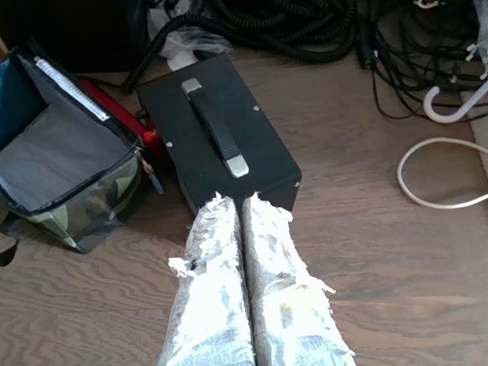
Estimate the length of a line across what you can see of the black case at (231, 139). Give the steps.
Physical span: about 16.1 cm
Opposite edges: (175, 167), (269, 122)
Span in pixels = sqrt((269 - 175)^2 + (167 - 122)^2) = 104 px
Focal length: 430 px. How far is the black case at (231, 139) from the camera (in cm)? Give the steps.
Depth = focal length * physical span / span in pixels = 430 * 16.1 / 104 = 66.6 cm
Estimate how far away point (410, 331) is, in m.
0.67
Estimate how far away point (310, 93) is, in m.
0.85
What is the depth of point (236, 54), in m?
0.90
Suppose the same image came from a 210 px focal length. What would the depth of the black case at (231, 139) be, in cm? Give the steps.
Depth = focal length * physical span / span in pixels = 210 * 16.1 / 104 = 32.5 cm
